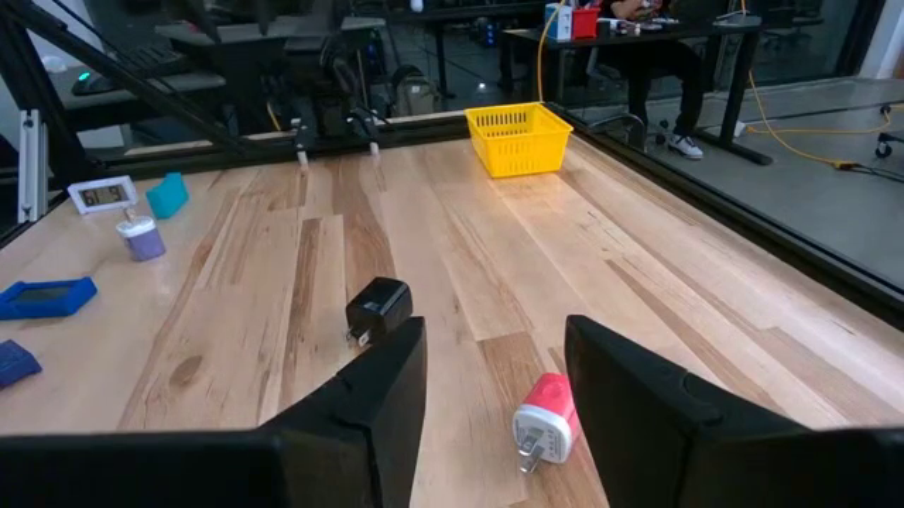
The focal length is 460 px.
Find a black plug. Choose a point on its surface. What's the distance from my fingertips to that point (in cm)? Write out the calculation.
Where the fingertips would meet: at (503, 333), depth ≈ 10.9 cm
Black plug: at (377, 309), depth ≈ 30.9 cm
Forward = object depth - fingertip depth = 30.9 - 10.9 = 20.0 cm
Right of the fingertips ≈ -6.5 cm
Down from the fingertips ≈ 1.8 cm
Straight-line distance = √(forward² + right² + down²) = √(20.0² + (-6.5)² + 1.8²) = 21.1 cm
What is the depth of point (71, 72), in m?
1.07
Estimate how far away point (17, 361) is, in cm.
31.4
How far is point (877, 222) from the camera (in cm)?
248.7
